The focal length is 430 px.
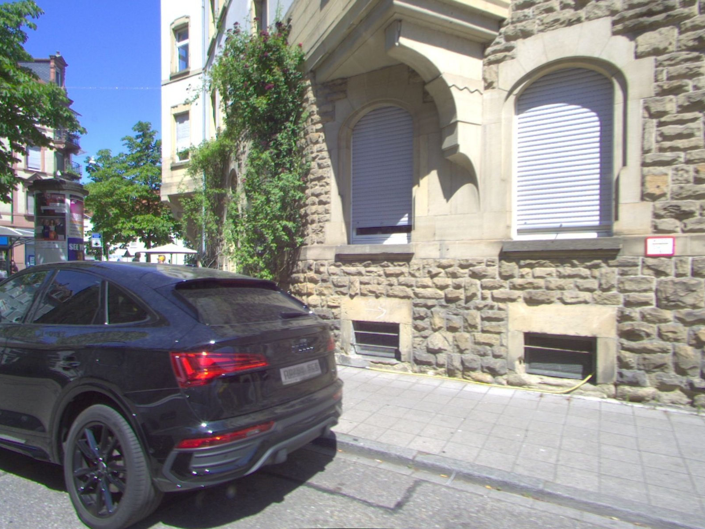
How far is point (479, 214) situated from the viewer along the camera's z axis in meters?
5.73

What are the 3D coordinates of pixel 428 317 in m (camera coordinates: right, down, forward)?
(1.05, 0.70, 5.97)

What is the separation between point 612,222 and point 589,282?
777mm

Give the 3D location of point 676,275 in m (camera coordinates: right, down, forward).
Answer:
(3.45, 0.11, 4.68)

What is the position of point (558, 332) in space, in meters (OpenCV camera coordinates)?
(2.46, 0.79, 5.22)

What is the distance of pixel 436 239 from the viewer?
19.7 feet

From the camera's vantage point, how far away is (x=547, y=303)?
527 centimetres

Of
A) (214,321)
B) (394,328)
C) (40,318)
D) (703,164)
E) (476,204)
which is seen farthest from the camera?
(394,328)

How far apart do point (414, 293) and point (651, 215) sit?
286 cm

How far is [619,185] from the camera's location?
198 inches

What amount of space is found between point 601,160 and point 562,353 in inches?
89.7

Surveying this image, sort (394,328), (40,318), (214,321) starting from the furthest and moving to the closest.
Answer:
1. (394,328)
2. (40,318)
3. (214,321)

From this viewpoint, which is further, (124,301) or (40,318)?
(40,318)

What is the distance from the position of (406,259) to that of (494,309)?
4.45 ft

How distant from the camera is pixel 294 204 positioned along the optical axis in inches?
285

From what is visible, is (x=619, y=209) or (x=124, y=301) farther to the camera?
(x=619, y=209)

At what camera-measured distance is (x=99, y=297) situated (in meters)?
2.89

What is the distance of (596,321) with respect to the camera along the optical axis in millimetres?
5003

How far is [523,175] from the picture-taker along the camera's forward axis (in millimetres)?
5672

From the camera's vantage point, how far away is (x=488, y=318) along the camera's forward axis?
5.57 meters

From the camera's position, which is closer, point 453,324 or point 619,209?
point 619,209

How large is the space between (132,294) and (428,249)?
407 centimetres

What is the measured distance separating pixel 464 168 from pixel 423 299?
5.86 feet
